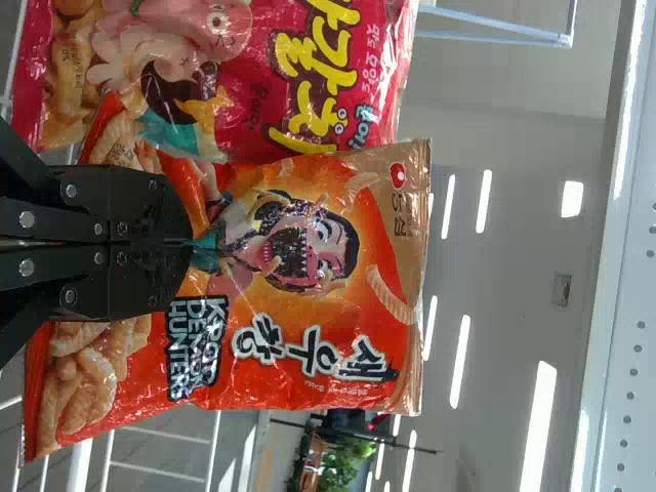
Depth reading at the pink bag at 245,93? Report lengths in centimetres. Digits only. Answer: 22.4
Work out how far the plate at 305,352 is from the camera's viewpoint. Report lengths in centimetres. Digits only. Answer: not visible
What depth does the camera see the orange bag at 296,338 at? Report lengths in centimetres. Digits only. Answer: 21.7
